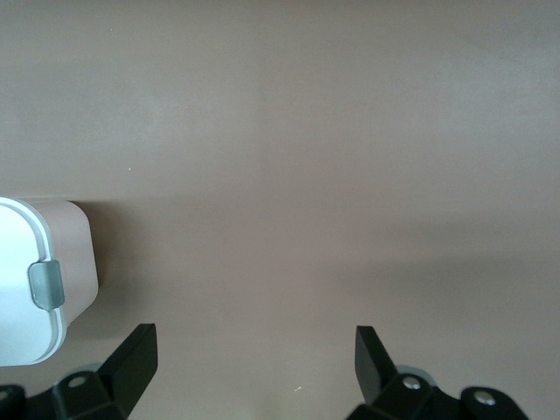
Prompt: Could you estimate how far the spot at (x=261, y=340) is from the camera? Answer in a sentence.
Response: Along the camera's viewing axis, the spot at (x=261, y=340) is 60.6 centimeters out.

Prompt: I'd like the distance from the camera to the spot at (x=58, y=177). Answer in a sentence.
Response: From the viewpoint of this photo, the spot at (x=58, y=177) is 57.1 centimeters away.

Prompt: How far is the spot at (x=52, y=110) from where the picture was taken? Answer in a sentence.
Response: Relative to the camera, the spot at (x=52, y=110) sits at a depth of 55.2 centimeters.

